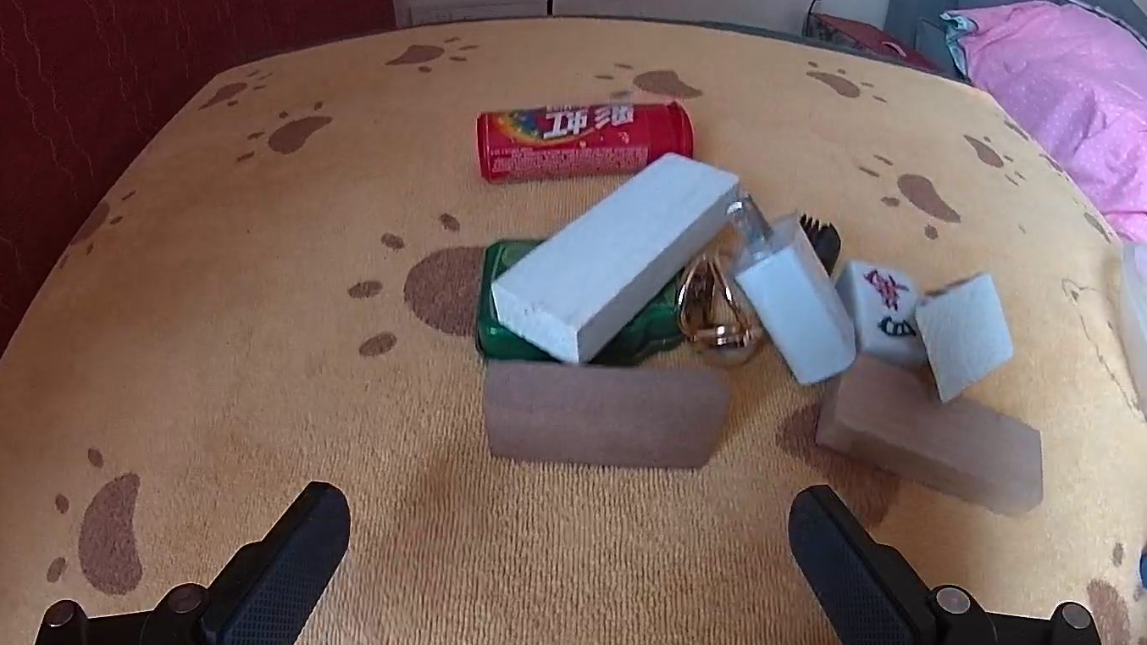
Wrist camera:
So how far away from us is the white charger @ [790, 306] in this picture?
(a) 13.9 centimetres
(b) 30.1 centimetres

(a) 13.9 centimetres

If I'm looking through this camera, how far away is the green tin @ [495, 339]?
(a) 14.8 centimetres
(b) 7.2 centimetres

(a) 14.8 centimetres

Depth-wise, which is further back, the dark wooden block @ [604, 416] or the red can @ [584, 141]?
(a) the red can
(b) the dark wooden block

(a) the red can

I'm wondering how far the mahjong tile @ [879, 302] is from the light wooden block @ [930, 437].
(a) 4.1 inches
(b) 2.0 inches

(b) 2.0 inches

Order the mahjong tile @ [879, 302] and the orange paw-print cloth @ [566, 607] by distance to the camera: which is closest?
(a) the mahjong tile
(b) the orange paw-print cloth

(b) the orange paw-print cloth

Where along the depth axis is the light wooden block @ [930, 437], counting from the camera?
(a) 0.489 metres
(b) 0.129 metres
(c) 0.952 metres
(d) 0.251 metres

(b) 0.129 metres

